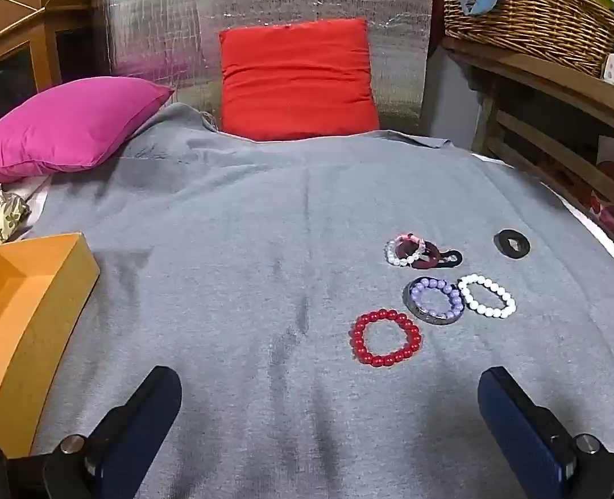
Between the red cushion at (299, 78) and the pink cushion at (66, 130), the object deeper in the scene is the red cushion.
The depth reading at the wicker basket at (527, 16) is 49.1 cm.
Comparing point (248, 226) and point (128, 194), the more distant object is point (128, 194).
